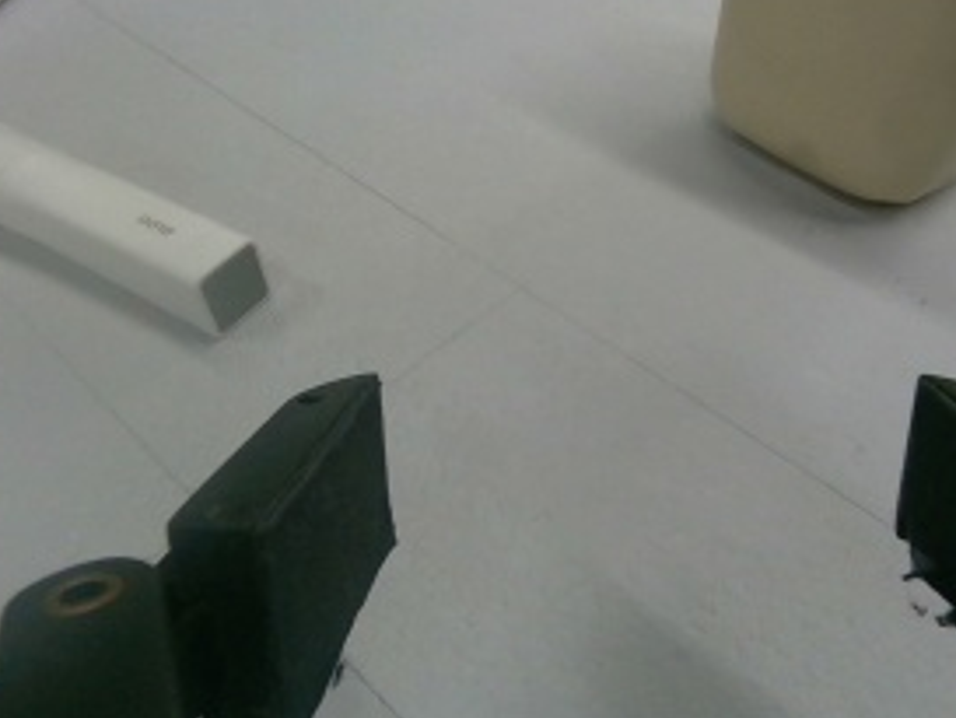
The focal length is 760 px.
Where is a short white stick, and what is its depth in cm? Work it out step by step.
Pixel: (96, 225)
Edges: (82, 267), (122, 181)
Apparent span = sqrt((122 - 82)^2 + (267 - 181)^2) = 95 px
Actual span: about 2.3 cm
Depth = focal length * actual span / apparent span = 760 * 2.3 / 95 = 18.4 cm
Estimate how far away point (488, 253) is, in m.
0.21
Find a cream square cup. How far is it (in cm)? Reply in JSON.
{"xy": [887, 68], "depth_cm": 19.5}
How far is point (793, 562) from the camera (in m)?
0.15
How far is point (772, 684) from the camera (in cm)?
13.9
